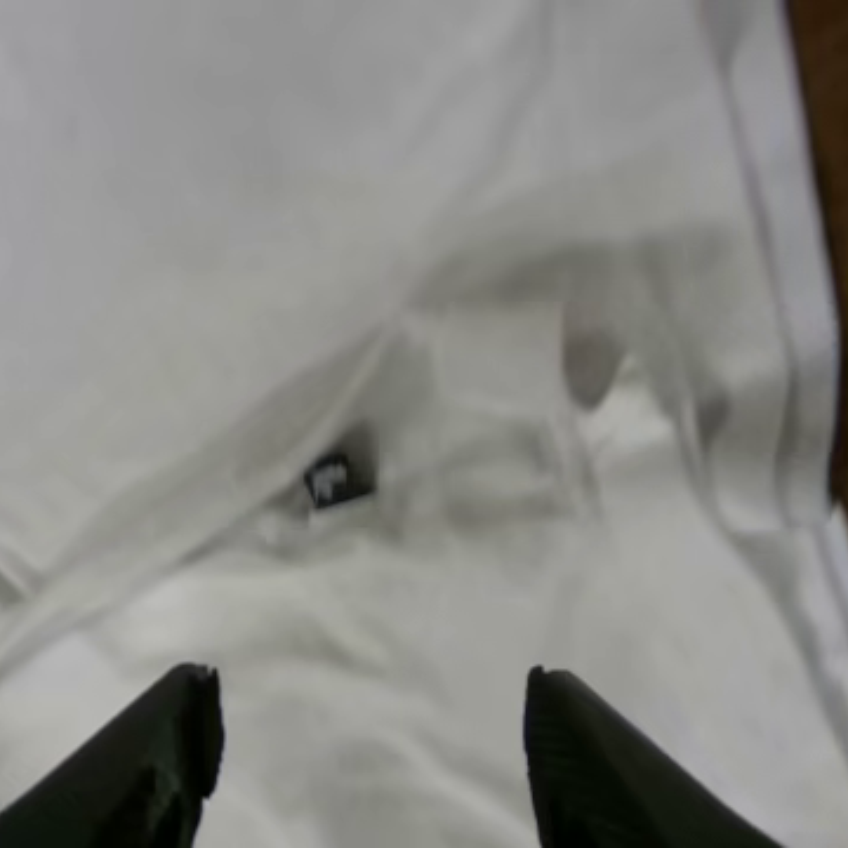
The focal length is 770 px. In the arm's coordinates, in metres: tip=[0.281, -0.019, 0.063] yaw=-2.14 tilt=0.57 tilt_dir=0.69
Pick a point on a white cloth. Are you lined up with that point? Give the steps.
White cloth: pixel (74, 248)
Where the gripper would land: (564, 510)
Gap right in the picture: about -0.149 m
Gap up in the picture: about 0.049 m
Picture right, in the arm's axes = (cos(yaw), sin(yaw)) = (cos(-2.14), sin(-2.14)) = (-0.539, -0.842)
Picture up, in the arm's axes = (-sin(yaw), cos(yaw)) = (0.842, -0.539)
Move = gap right * picture right + gap up * picture up = -0.149 * (-0.539, -0.842) + 0.049 * (0.842, -0.539) = (0.122, 0.099) m
Target = tip + move = (0.281, -0.019) + (0.122, 0.099) = (0.403, 0.080) m
Distance to move = sqrt(0.122^2 + 0.099^2) = 0.157 m
Lined up (within 0.02 m)? 0.157 >= 0.02, so no
